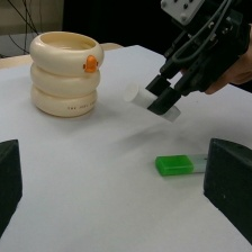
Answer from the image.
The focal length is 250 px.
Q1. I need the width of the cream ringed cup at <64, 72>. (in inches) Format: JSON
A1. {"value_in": 3.8}

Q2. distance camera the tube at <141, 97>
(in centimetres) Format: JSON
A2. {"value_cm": 29.9}

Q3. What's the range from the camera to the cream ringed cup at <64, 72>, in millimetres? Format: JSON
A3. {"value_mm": 314}

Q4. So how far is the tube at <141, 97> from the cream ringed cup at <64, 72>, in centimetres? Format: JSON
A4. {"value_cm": 10.2}

